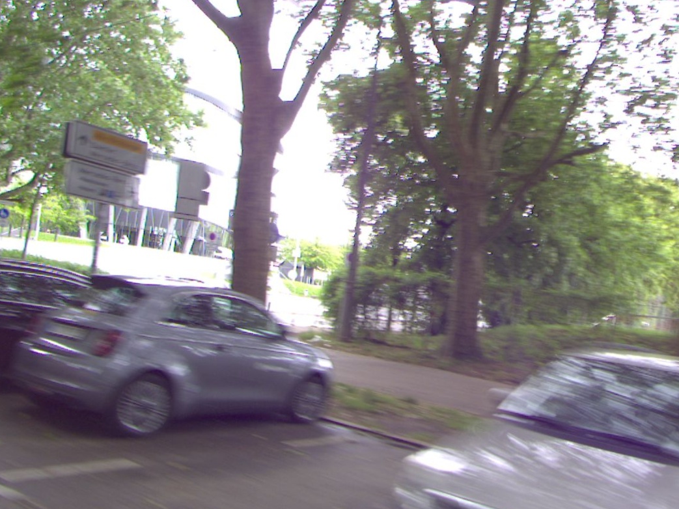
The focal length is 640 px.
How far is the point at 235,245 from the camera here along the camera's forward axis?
1066 centimetres

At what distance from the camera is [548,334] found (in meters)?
19.6

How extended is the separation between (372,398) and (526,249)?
56.8 ft

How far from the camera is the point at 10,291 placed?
323 inches

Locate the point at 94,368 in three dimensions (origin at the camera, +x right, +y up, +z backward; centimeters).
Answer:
(-217, -100, -617)

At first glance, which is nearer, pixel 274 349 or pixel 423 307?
pixel 274 349

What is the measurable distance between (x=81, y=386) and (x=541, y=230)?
1938 centimetres

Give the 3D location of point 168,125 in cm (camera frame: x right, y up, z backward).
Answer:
(-902, 658, -3749)

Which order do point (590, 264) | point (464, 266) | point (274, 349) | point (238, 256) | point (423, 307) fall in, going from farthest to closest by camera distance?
point (590, 264) → point (423, 307) → point (464, 266) → point (238, 256) → point (274, 349)

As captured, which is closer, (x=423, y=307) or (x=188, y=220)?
(x=188, y=220)

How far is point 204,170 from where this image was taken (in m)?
14.8

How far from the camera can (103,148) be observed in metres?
14.4

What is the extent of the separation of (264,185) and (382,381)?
4.32 metres

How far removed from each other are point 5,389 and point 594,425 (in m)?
6.84

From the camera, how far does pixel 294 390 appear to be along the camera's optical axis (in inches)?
310

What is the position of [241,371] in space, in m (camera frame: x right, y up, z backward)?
(-1.07, -1.25, -7.32)

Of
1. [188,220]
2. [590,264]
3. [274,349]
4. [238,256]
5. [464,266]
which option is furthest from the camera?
[590,264]

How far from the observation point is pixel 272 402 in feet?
25.0

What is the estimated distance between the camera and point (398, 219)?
22463 millimetres

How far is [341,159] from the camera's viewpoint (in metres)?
25.7

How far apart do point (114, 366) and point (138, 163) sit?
9550 mm

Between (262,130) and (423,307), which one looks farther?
(423,307)

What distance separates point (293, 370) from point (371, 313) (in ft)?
36.5
